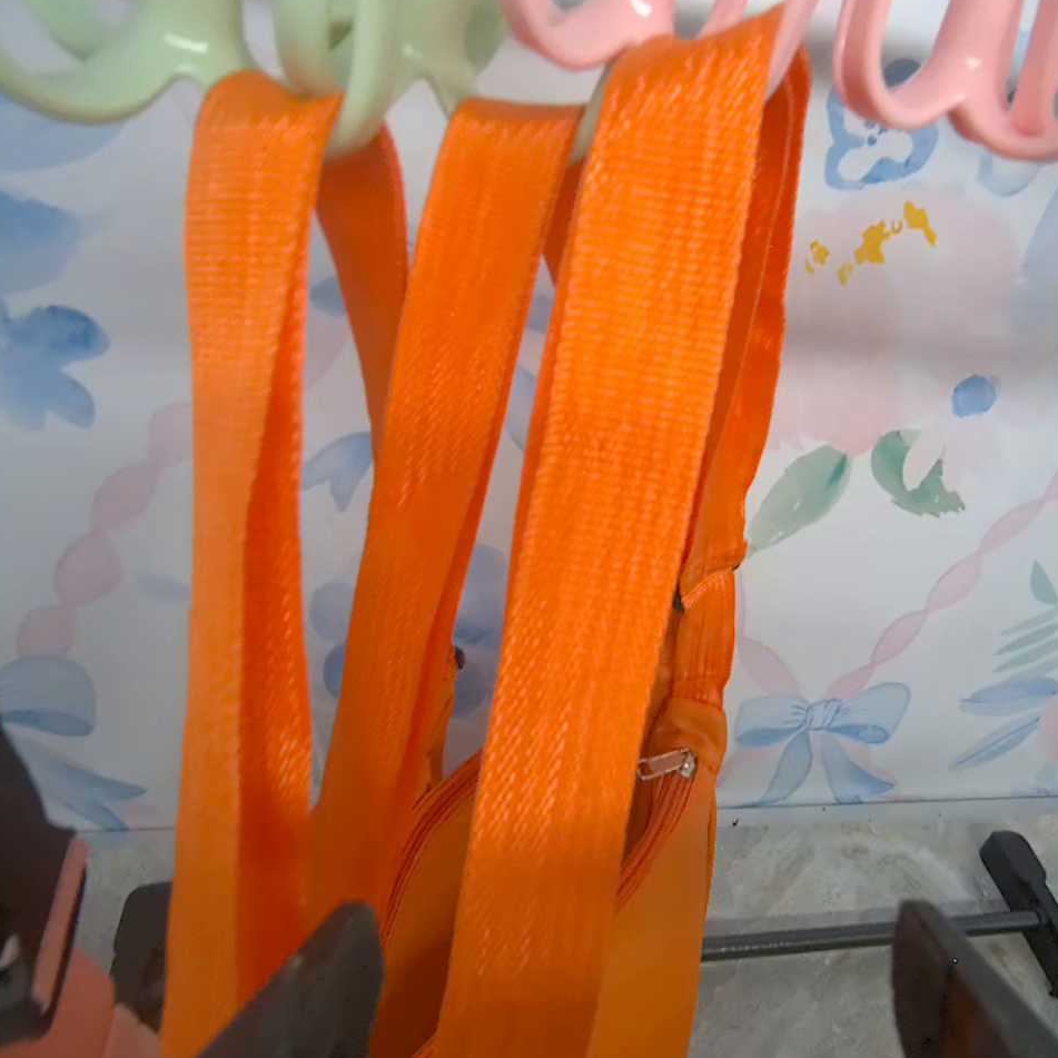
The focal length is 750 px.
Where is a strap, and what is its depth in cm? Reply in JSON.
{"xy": [665, 185], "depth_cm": 11.1}
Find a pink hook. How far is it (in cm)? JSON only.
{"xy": [628, 13], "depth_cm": 12.5}
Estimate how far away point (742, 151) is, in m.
0.11
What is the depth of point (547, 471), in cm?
11.2
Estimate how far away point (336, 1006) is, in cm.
7.9
